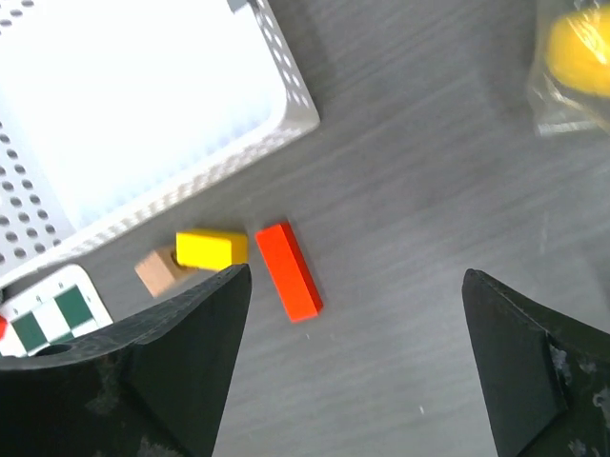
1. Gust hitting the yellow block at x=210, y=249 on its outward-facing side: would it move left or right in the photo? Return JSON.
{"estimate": "right"}
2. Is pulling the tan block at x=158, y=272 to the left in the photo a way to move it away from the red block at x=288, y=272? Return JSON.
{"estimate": "yes"}
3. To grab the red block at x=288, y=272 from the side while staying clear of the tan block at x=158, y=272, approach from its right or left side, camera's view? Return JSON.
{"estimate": "right"}
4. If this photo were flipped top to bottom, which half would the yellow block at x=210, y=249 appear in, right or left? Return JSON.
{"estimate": "left"}
